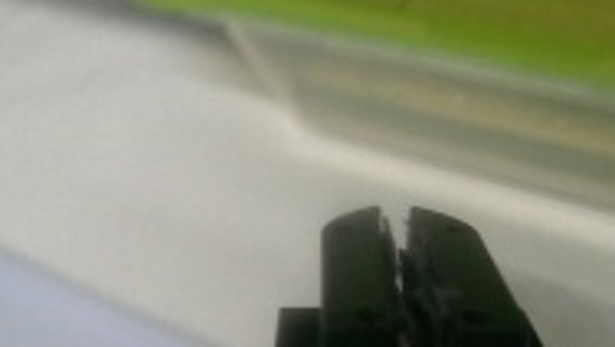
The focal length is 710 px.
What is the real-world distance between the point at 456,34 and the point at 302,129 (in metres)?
0.068

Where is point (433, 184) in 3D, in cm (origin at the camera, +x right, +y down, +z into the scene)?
(2.8, 0.3, 15.5)

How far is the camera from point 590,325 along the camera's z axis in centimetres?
12.8

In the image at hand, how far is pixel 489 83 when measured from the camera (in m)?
0.167

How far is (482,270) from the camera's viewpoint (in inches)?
3.37

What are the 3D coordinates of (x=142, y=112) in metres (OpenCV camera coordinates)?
(-0.043, -0.015, 0.189)

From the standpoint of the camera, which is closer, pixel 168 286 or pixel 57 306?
pixel 168 286

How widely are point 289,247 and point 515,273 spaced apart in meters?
0.048

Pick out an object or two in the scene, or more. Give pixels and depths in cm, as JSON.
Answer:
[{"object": "box wall", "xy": [613, 142], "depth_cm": 14.9}]

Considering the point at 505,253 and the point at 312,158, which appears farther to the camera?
the point at 312,158

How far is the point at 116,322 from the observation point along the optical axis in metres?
0.170

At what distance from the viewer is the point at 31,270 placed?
0.610 feet

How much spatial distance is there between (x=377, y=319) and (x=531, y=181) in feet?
0.273

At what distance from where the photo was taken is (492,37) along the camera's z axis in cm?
10.8

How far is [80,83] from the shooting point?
0.661 ft

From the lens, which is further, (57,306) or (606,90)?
(57,306)

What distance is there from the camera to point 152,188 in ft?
0.569

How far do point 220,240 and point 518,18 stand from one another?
90 mm
